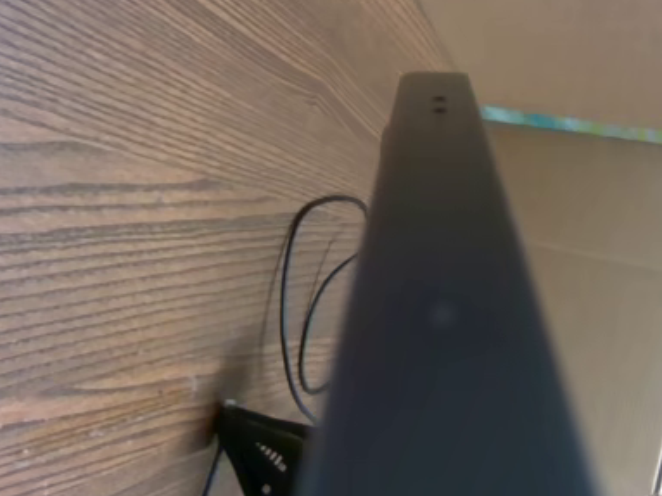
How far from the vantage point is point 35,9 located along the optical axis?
0.786 ft

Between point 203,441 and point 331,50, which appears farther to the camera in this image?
point 331,50

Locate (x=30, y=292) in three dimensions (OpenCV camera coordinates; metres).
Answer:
(-0.133, 0.020, 0.263)

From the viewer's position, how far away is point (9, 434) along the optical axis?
0.267m

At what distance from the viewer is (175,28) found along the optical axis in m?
0.309

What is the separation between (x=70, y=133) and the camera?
265 mm

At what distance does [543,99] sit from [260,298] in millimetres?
635

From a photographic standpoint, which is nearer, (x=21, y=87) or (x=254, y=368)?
(x=21, y=87)

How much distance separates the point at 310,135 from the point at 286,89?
0.054 metres

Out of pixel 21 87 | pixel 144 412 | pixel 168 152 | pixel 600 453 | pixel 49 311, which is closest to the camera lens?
pixel 21 87

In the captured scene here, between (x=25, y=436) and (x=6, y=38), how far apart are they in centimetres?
17.5

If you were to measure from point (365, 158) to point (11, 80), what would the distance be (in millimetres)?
379

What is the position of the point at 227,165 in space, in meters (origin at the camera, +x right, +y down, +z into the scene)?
(-0.066, -0.054, 0.373)

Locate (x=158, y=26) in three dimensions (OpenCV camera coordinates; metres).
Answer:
(-0.087, -0.113, 0.299)

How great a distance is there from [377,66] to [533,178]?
0.564 meters

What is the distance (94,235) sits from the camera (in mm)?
289

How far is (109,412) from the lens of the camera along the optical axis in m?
0.321

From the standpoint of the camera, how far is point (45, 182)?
259 millimetres

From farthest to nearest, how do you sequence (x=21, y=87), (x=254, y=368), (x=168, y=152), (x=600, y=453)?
1. (x=600, y=453)
2. (x=254, y=368)
3. (x=168, y=152)
4. (x=21, y=87)

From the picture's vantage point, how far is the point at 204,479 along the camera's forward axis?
421 millimetres

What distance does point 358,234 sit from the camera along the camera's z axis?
59.8 centimetres

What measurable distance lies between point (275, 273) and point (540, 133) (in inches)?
29.17

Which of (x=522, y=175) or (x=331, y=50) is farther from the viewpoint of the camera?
(x=522, y=175)
